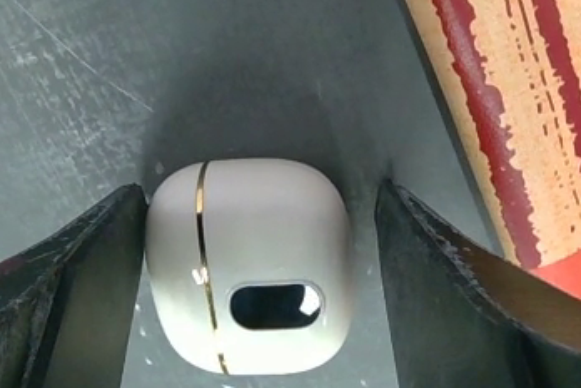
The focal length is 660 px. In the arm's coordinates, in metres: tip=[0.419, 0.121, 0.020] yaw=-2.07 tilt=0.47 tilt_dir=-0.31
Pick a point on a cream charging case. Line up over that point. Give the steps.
Cream charging case: pixel (249, 236)
Spot straight below the gripper: (260, 198)
Offset right in the image ≈ 0.000 m
Offset up in the image ≈ 0.001 m
Image right, in the arm's axes = (cos(yaw), sin(yaw)) = (cos(-2.07), sin(-2.07)) = (-0.479, -0.878)
Image up, in the arm's axes = (-sin(yaw), cos(yaw)) = (0.878, -0.479)
Move = offset right * image right + offset up * image up = 0.000 * (-0.479, -0.878) + 0.001 * (0.878, -0.479) = (0.001, 0.000) m
New position = tip + move = (0.419, 0.121) + (0.001, 0.000) = (0.420, 0.121) m
Distance to move = sqrt(0.001^2 + 0.000^2) = 0.001 m
Already lined up (within 0.02 m)? 0.001 < 0.02, so yes
